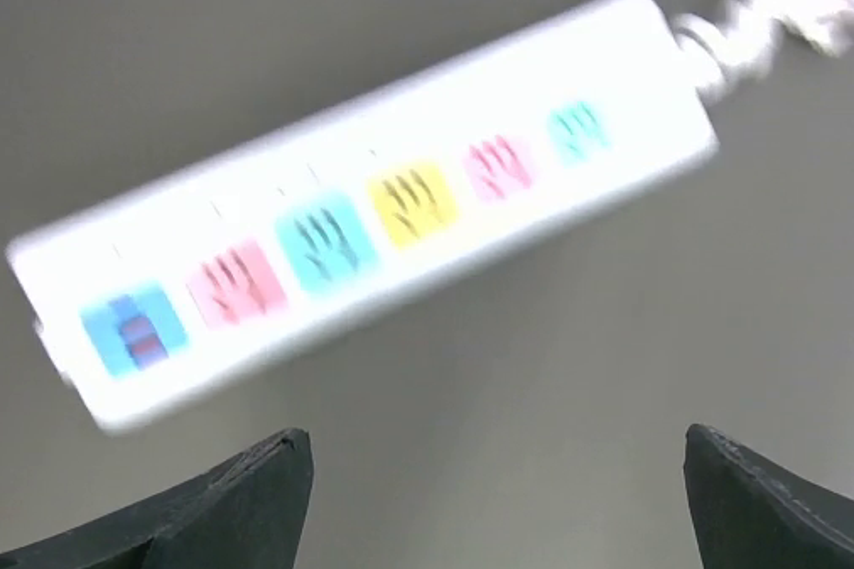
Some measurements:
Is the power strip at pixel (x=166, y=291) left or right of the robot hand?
With respect to the fingers, the power strip at pixel (x=166, y=291) is located on the left.
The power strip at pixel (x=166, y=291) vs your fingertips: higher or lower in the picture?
In the picture, the power strip at pixel (x=166, y=291) appears higher than the fingertips.
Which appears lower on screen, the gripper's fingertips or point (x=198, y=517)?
Point (x=198, y=517) is lower in the photo.
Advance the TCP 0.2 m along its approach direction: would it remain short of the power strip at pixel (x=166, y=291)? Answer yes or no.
No
